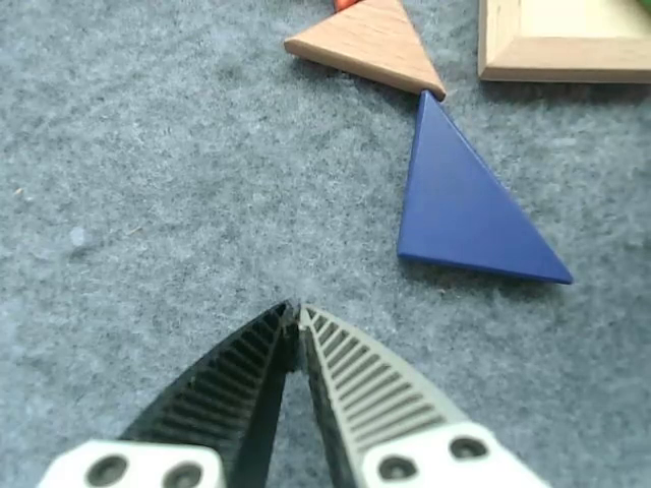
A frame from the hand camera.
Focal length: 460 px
From where this photo was taken, how far away is the dark-blue triangle seen at 458,219? (in mm) No need to be exact. Digits only.
122
Camera-to-pixel 30,118 range? (in mm) No need to be exact. Digits only.
142
From this vantage point, how far off is pixel 409,224? (in mm) No need to be exact. Digits only.
123
Any idea how far pixel 30,118 is from the dark-blue triangle seen at 458,219? (in mm) No need to be exact. Digits only.
132
I'm wondering how far pixel 409,224 is from pixel 541,306. (in mm) No need to be exact. Digits only.
45
I'd like the distance from the camera to pixel 541,306. (in mm) No need to be exact. Digits only.
129
What distance is pixel 363,287 from the camera at? (in mm) No need to be exact. Digits only.
132
Report the depth value at pixel 233,155. (in mm) No need to be exact. Digits only.
137
